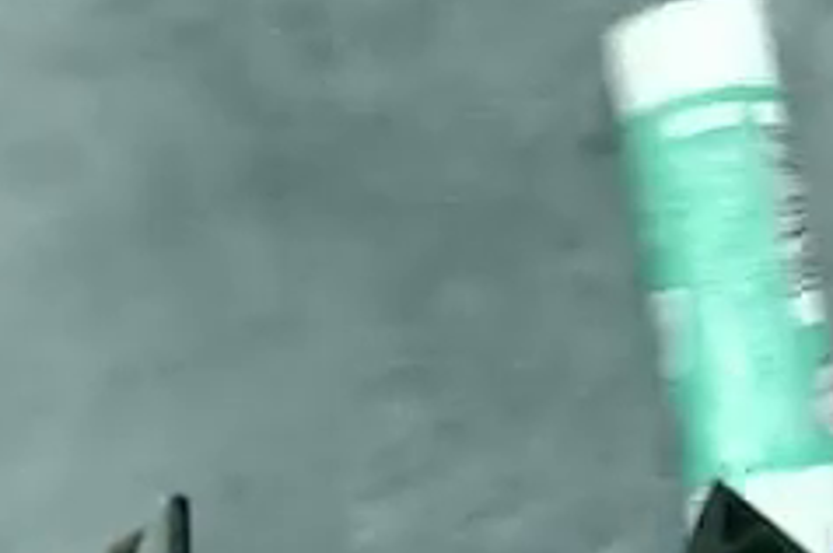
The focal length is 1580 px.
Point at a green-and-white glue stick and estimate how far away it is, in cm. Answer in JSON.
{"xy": [698, 99], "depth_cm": 19.1}
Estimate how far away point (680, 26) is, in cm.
19.3
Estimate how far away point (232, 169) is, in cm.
20.1
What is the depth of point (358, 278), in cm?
20.0
